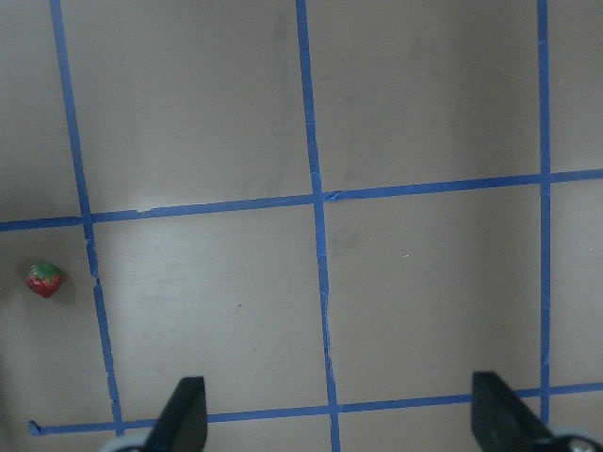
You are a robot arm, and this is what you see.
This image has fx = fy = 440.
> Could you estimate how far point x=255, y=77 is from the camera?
441 mm
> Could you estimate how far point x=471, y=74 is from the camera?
440 mm
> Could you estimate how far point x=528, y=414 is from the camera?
116 mm
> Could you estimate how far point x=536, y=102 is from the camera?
443 mm
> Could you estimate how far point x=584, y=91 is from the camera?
441 mm
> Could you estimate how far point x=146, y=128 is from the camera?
448 mm
